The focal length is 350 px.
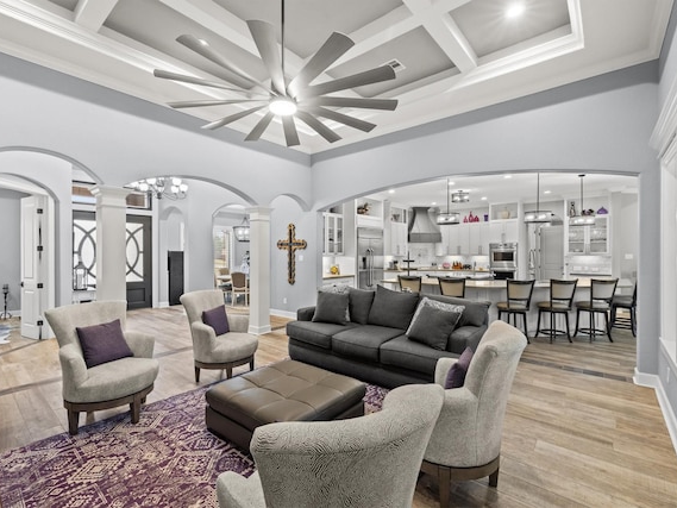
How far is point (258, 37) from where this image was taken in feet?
6.96

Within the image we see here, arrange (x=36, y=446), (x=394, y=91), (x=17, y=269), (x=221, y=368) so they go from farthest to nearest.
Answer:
(x=17, y=269)
(x=394, y=91)
(x=221, y=368)
(x=36, y=446)

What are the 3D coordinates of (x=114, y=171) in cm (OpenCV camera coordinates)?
(-270, -99, 414)

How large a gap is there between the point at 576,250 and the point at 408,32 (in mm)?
8382

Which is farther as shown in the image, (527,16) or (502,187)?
(502,187)

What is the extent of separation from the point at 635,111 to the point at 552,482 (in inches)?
148

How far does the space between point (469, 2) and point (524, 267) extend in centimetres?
861

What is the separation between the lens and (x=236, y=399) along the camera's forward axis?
2501mm

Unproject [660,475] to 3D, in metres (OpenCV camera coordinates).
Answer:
(2.08, 1.43, 2.35)

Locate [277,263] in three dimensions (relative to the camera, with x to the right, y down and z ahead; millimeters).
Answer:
(-1355, 213, 7740)

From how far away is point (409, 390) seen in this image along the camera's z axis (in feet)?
4.00

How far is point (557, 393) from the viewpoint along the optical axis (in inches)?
143

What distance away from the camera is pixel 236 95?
15.0 ft

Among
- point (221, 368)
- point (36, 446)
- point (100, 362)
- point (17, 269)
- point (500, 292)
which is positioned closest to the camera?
point (36, 446)

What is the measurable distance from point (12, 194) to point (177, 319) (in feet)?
15.0

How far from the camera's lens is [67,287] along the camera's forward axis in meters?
5.68

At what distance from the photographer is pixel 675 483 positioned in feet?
7.45

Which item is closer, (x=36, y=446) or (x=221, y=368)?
(x=36, y=446)

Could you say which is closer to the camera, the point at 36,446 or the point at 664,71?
the point at 36,446

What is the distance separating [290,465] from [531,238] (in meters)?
10.9

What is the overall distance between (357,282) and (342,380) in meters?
5.71

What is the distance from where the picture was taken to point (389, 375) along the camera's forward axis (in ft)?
11.6

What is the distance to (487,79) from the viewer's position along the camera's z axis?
164 inches
